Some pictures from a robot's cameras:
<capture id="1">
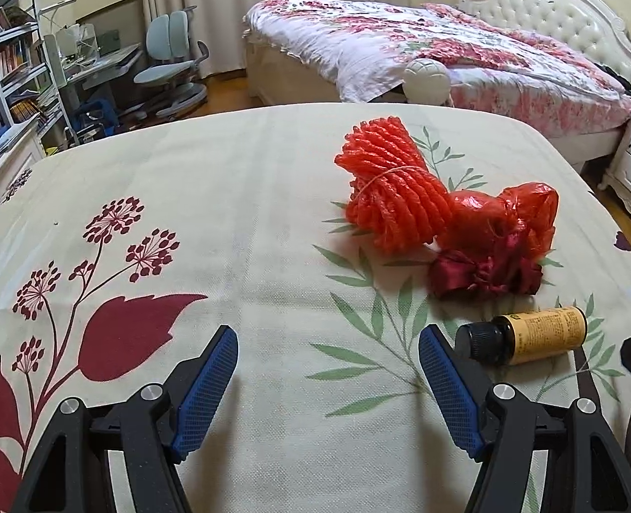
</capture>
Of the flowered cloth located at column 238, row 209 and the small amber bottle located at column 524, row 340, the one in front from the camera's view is the small amber bottle.
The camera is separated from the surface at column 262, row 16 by 123.9 centimetres.
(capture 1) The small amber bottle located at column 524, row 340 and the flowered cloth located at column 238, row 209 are 18.0 centimetres apart.
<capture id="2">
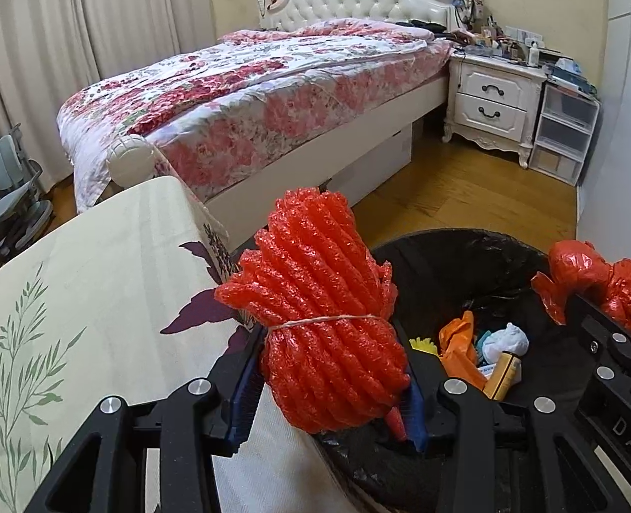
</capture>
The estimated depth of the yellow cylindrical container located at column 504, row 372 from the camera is 23.4 centimetres.
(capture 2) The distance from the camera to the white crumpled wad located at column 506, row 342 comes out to 26.3 centimetres.
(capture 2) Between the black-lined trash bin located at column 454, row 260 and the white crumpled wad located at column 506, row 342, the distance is 10.6 centimetres.
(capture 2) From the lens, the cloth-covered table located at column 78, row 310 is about 18.3 centimetres away.
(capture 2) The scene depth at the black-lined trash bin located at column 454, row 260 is 30.8 centimetres.
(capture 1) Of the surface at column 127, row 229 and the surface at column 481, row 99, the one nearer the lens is the surface at column 127, row 229.
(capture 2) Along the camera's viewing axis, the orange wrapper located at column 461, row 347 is 27.2 centimetres out.
